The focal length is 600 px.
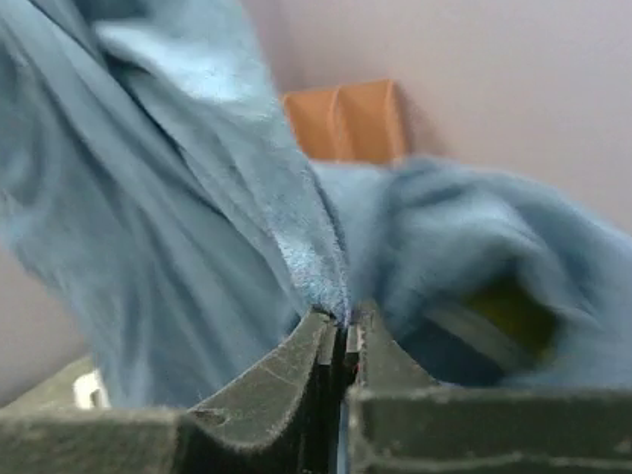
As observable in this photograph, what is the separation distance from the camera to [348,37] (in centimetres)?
88.8

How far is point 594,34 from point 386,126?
37.1 cm

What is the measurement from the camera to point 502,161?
748 mm

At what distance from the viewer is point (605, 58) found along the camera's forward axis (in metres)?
0.532

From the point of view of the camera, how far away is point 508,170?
746 mm

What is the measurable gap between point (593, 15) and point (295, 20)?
0.569 m

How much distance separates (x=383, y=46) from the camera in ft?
2.716

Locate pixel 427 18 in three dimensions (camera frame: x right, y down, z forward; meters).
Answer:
(0.136, -0.266, 0.715)

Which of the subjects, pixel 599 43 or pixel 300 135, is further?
pixel 300 135

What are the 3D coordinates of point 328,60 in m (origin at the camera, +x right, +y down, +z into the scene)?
(0.022, -0.287, 0.970)

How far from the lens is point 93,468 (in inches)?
1.24

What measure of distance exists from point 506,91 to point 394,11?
19.6cm

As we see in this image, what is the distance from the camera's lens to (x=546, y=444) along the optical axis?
3.2cm

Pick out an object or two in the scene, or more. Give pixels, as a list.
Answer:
- pillow (515, 313)

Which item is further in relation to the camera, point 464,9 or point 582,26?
point 464,9

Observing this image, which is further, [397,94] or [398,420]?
[397,94]

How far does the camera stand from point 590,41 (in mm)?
538

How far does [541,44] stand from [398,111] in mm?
311
